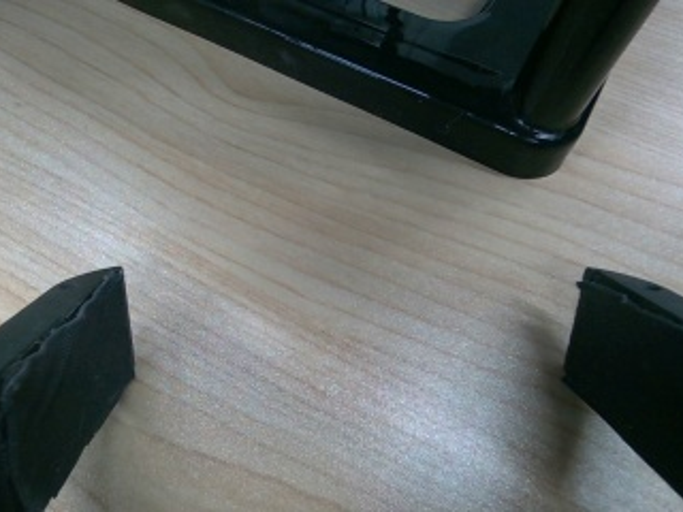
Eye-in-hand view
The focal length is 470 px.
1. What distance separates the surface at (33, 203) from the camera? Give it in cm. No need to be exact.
Around 11 cm.
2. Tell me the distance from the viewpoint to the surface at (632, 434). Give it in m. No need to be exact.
Around 0.07 m.
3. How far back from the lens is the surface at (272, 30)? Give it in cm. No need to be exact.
Around 13 cm.
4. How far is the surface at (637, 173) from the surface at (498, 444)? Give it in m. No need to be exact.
Around 0.08 m.
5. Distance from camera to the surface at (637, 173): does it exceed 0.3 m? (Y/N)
N.
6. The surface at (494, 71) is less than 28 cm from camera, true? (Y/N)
Y.
